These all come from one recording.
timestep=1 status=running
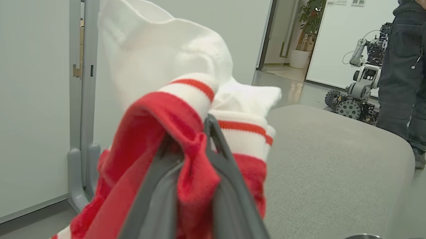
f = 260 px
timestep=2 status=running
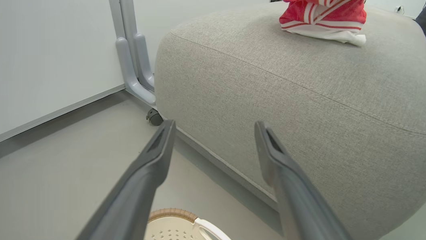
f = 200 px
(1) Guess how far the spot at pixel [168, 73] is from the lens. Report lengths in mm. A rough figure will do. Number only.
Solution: 432
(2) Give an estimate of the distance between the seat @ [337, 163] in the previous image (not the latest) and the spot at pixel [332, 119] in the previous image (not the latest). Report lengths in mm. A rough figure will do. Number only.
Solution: 428
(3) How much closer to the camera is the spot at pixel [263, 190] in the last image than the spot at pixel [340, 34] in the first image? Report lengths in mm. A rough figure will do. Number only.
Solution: 3187
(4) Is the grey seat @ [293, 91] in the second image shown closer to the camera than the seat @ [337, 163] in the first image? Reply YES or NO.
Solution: YES.
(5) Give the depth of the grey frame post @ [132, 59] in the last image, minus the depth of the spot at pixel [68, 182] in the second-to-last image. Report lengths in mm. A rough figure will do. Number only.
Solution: -110
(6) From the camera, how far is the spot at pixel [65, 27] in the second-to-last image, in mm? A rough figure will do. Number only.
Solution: 624
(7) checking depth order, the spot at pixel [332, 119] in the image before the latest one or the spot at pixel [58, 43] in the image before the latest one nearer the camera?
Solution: spot at pixel [58, 43] in the image before the latest one
